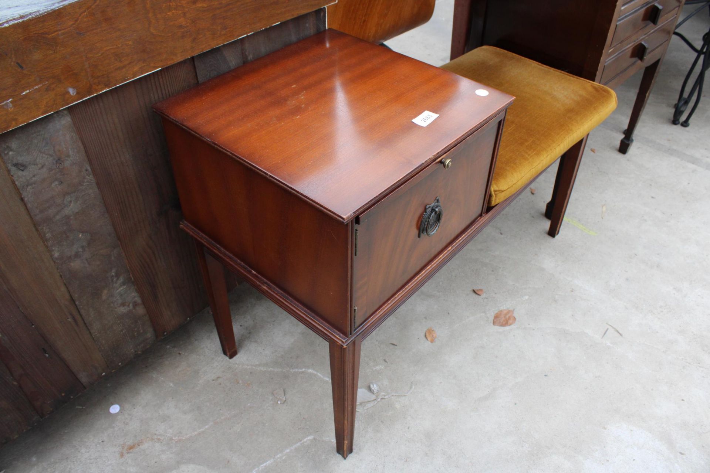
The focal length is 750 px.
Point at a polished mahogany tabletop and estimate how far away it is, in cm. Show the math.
Pixel: (334, 118)
Opposite edges: (158, 109), (510, 101)
Span in the image = √((510 - 158)² + (109 - 101)²) = 352 px
Actual span ≈ 64.4 cm
Depth = focal length · actual span / span in the image = 750 · 64.4 / 352 = 137.2 cm
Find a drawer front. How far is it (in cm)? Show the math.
Pixel: (406, 215)
Opposite edges: (354, 327), (500, 122)
Span in the image = √((500 - 354)² + (327 - 122)²) = 252 px
Actual span ≈ 46.4 cm
Depth = focal length · actual span / span in the image = 750 · 46.4 / 252 = 138.1 cm
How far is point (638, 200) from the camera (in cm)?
244.6
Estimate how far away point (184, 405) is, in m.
1.786
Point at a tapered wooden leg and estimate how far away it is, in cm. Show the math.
Pixel: (344, 391)
Opposite edges: (344, 347), (344, 456)
Span in the image = 456 - 347 = 109 px
Actual span ≈ 21.9 cm
Depth = focal length · actual span / span in the image = 750 · 21.9 / 109 = 150.7 cm
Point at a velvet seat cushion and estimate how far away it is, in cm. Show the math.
Pixel: (534, 113)
Opposite edges: (491, 46), (559, 155)
Span in the image = √((559 - 491)² + (155 - 46)²) = 128 px
Actual span ≈ 31.4 cm
Depth = focal length · actual span / span in the image = 750 · 31.4 / 128 = 184.0 cm
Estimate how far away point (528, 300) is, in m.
2.075
